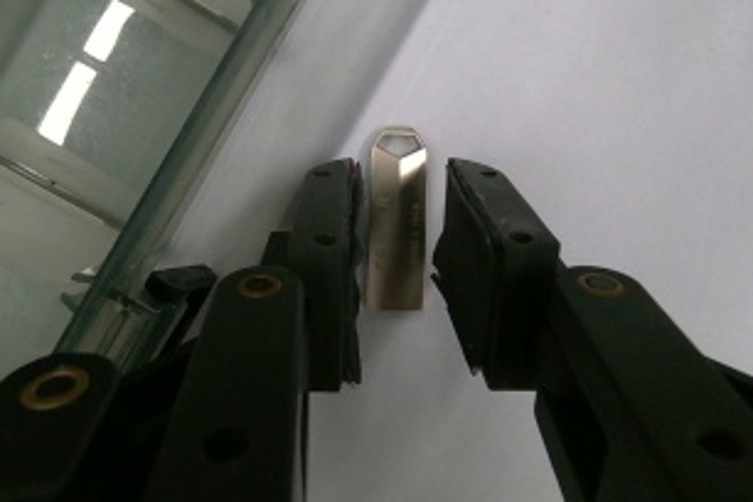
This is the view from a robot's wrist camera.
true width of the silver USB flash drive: 1.1cm.
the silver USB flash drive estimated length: 3.7cm.
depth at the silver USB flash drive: 10.5cm.
